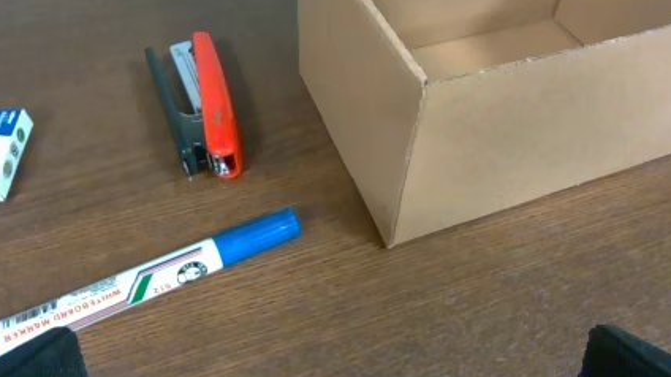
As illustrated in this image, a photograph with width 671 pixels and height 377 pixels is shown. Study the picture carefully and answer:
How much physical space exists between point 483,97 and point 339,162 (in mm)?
114

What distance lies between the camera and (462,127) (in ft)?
0.596

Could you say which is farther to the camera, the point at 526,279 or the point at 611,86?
the point at 526,279

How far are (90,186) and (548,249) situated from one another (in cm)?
22.9

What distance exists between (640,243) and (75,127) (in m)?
0.303

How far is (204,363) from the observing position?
8.30 inches

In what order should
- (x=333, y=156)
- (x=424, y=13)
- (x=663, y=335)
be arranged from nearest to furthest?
1. (x=663, y=335)
2. (x=333, y=156)
3. (x=424, y=13)

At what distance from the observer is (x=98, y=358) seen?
21.1 centimetres

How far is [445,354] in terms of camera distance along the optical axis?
8.48 inches

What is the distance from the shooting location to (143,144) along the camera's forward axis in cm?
28.0

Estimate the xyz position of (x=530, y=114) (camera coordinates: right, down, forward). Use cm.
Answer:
(7.3, -2.7, 19.0)

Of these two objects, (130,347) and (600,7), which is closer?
(130,347)

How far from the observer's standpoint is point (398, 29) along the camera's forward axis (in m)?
0.312

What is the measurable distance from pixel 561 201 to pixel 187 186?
0.628 feet

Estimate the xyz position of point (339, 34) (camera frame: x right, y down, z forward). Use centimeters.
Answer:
(0.2, -6.8, 22.5)

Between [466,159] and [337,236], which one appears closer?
[466,159]

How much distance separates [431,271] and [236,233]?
0.297 feet

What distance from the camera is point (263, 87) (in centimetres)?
30.9

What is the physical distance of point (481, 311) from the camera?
0.227m

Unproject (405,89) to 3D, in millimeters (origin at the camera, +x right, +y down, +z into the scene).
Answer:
(24, -34, 177)

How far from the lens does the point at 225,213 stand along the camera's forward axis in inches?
10.00

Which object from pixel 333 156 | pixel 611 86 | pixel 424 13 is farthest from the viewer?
pixel 424 13

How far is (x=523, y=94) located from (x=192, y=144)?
159 mm
